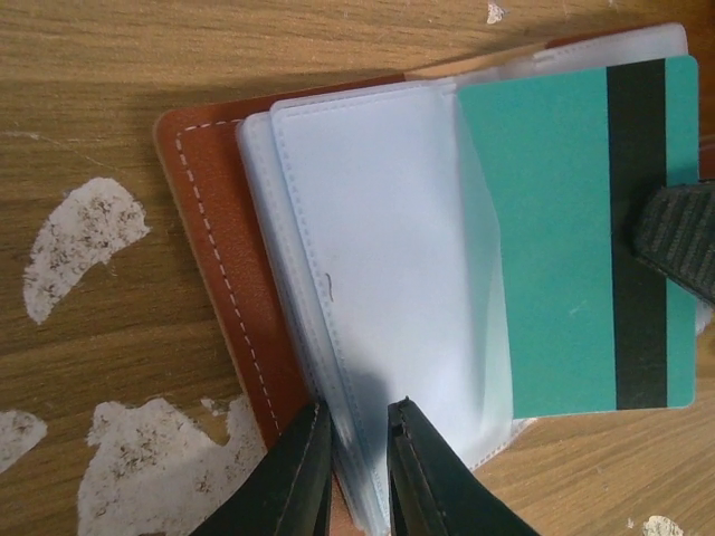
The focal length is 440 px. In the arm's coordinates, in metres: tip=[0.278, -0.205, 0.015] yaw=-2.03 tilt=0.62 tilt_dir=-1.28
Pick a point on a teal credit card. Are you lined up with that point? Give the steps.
Teal credit card: pixel (574, 147)
Where the gripper would land if it went straight down: (359, 429)
Gap right in the image ≈ 0.050 m
Gap up in the image ≈ 0.063 m
Image right, in the arm's axes = (cos(yaw), sin(yaw)) = (cos(-2.03), sin(-2.03)) = (-0.443, -0.896)
Image up, in the arm's axes = (-sin(yaw), cos(yaw)) = (0.896, -0.443)
Move = gap right * image right + gap up * image up = 0.050 * (-0.443, -0.896) + 0.063 * (0.896, -0.443) = (0.034, -0.073) m
New position = tip + move = (0.278, -0.205) + (0.034, -0.073) = (0.312, -0.278) m
Length of the move = sqrt(0.034^2 + (-0.073)^2) = 0.081 m
Lined up (within 0.02 m)? 0.081 >= 0.02, so no
